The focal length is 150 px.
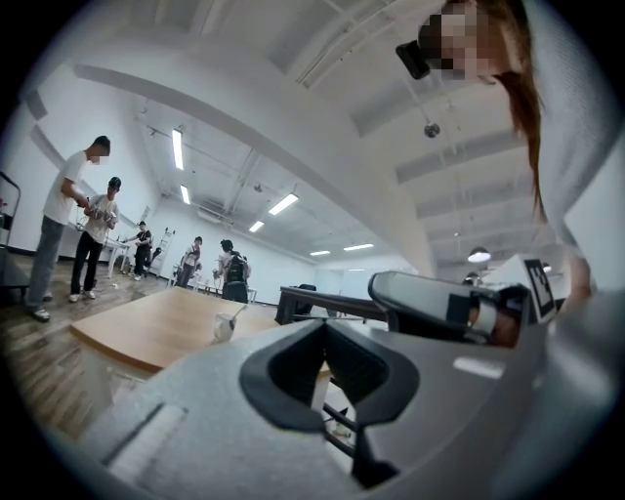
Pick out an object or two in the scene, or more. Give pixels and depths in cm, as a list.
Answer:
- cup (223, 327): 39.3 cm

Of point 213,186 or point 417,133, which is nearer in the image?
point 417,133

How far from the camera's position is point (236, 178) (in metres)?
3.069

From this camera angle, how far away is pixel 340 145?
1495 mm

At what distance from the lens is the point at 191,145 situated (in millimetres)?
2108

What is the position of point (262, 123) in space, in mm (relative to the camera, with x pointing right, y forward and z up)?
(-416, 922, 991)

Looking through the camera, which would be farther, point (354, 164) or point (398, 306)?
point (354, 164)

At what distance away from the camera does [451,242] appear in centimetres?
392.0

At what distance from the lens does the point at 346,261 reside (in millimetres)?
5303

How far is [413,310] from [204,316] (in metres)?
0.801

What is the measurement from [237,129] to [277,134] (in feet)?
1.054

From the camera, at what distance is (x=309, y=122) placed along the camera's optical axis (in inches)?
48.07

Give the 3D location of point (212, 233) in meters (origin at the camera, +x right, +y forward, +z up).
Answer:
(-3.404, 4.318, 0.489)

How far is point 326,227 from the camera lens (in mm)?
4896

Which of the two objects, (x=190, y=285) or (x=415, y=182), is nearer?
(x=415, y=182)

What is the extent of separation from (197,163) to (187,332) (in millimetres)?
3996

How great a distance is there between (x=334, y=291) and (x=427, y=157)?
15.103ft

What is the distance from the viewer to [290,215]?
14.837ft
